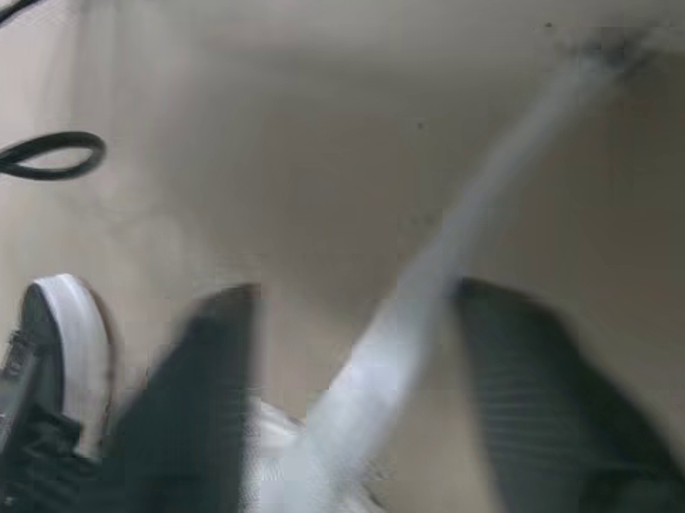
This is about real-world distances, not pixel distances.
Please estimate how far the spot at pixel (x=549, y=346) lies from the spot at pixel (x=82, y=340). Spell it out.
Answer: thirty centimetres
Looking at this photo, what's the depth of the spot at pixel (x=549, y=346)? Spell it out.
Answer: seven centimetres
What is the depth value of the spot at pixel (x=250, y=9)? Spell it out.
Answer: twenty-two centimetres
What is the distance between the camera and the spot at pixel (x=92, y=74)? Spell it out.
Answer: thirty-three centimetres
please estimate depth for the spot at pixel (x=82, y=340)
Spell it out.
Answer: thirty-one centimetres
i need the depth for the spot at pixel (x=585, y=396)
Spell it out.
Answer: seven centimetres
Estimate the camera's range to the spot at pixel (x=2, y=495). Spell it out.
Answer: twenty centimetres
